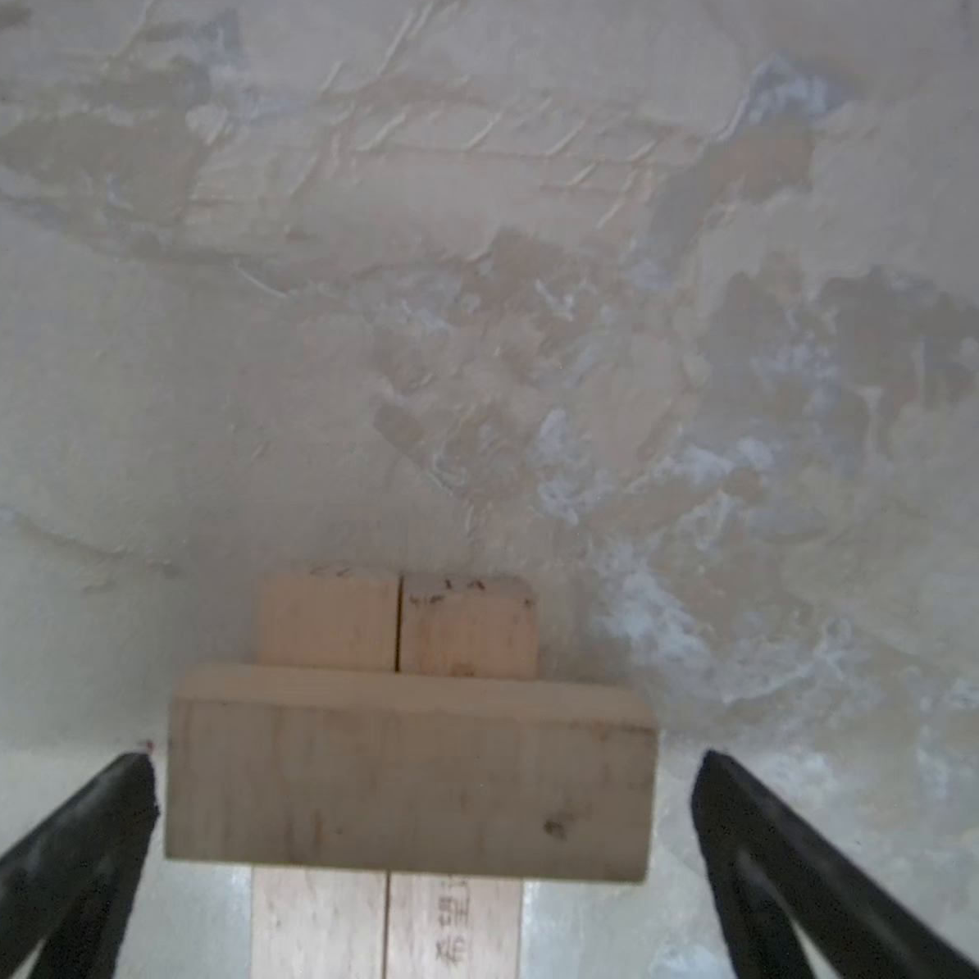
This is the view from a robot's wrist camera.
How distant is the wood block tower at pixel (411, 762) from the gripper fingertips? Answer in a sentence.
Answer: From the fingertips, the distance to the wood block tower at pixel (411, 762) comes to 1.2cm.
